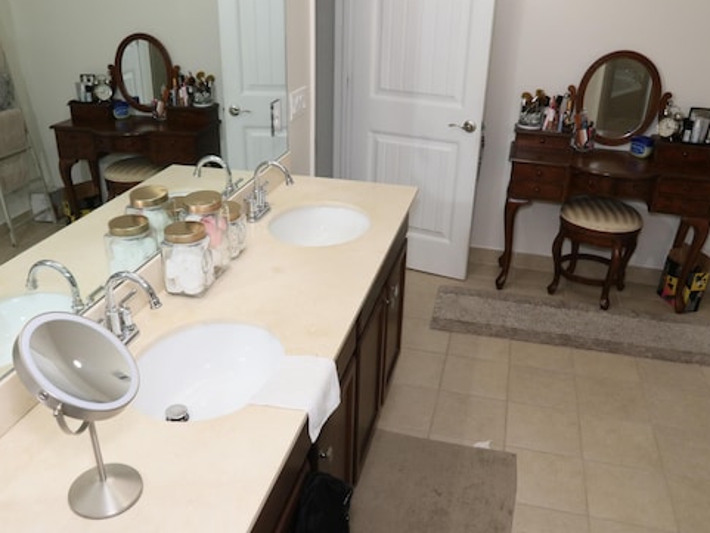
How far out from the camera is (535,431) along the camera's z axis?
8.36 feet

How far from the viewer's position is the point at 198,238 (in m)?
1.62

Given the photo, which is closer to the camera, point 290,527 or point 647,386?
point 290,527

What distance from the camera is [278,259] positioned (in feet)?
6.30

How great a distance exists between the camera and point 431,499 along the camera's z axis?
2.18 m

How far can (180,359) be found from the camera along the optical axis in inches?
59.9

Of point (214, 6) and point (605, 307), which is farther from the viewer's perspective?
point (605, 307)

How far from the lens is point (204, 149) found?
1.94m

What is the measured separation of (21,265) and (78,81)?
0.43m

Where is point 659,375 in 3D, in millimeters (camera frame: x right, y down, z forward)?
(1356, 489, 2916)

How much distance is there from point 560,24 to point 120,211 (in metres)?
2.62

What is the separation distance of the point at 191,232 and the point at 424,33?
214 cm

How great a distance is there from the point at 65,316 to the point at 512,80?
3010 millimetres

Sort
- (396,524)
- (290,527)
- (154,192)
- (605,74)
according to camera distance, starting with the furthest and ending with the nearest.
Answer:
(605,74) → (396,524) → (154,192) → (290,527)

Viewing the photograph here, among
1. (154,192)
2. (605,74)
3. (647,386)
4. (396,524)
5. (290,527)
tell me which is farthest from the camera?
(605,74)

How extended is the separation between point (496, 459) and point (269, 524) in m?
1.38

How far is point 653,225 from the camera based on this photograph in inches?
143

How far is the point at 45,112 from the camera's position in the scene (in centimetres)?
132

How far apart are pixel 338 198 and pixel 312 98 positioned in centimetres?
68

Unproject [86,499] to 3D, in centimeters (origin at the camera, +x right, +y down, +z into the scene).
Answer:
(-44, 38, 103)

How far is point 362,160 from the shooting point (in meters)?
3.70

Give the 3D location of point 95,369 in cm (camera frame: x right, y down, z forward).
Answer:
(-40, 16, 98)

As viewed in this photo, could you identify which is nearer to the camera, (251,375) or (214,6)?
(251,375)
